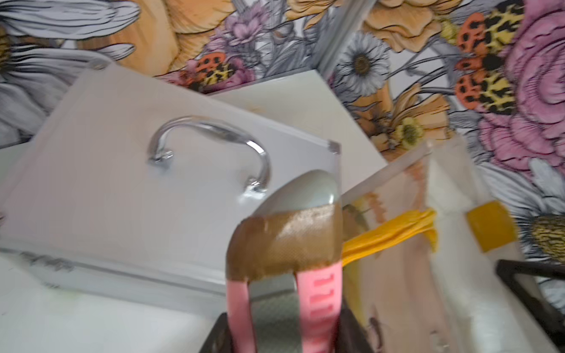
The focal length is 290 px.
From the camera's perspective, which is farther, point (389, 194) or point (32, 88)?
point (32, 88)

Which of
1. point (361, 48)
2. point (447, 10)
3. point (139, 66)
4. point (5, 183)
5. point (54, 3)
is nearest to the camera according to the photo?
point (5, 183)

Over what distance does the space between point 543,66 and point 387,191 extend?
1.103ft

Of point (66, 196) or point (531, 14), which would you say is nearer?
point (66, 196)

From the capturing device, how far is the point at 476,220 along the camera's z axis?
0.30 m

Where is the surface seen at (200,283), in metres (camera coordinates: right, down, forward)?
(-0.060, 0.073, 0.213)

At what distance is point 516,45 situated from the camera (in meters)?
0.42

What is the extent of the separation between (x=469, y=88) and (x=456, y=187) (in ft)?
0.90

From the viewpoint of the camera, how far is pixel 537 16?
0.39 m

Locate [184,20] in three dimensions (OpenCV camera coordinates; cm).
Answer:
(-12.8, -19.0, 36.9)

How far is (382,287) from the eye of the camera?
0.25 m

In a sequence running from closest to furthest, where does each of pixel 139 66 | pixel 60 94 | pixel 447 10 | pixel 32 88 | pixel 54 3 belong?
pixel 54 3
pixel 32 88
pixel 60 94
pixel 139 66
pixel 447 10

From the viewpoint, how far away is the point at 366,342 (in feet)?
0.26

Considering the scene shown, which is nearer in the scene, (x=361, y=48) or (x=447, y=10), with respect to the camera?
(x=447, y=10)

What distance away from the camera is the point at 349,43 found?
0.62 meters

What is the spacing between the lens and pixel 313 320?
0.269 ft

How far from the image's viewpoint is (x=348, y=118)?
612mm

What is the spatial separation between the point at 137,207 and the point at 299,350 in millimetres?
173

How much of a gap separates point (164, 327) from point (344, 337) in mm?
300

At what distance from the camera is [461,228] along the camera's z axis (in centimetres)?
30.3

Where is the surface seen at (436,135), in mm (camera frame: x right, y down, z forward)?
(303, -76, 557)

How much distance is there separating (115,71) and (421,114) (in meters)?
0.53

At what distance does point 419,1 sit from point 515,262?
424mm
